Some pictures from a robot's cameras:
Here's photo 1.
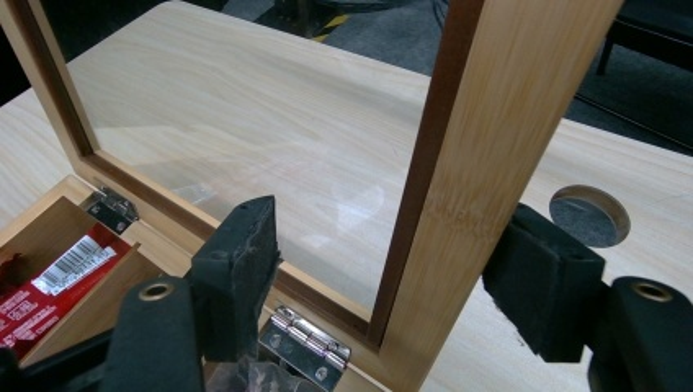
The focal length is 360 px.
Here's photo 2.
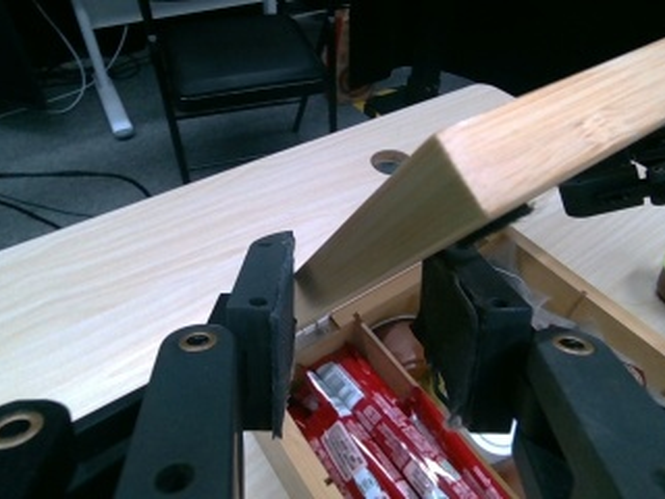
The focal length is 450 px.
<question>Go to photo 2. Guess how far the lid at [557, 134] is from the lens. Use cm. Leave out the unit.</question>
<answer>6.2</answer>
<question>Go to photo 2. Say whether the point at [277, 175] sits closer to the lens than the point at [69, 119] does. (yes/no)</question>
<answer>yes</answer>
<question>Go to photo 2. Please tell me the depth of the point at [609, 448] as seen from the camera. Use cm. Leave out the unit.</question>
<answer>5.1</answer>
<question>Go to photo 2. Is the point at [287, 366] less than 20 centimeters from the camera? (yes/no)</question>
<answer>yes</answer>
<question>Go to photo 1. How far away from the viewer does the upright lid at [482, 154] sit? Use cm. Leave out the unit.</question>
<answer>5.7</answer>
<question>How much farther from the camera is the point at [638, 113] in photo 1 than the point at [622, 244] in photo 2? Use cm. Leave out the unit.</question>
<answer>63.7</answer>
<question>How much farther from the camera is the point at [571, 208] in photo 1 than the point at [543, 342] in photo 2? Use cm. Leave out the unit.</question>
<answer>18.5</answer>
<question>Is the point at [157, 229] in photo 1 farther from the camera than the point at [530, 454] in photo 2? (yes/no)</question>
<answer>yes</answer>
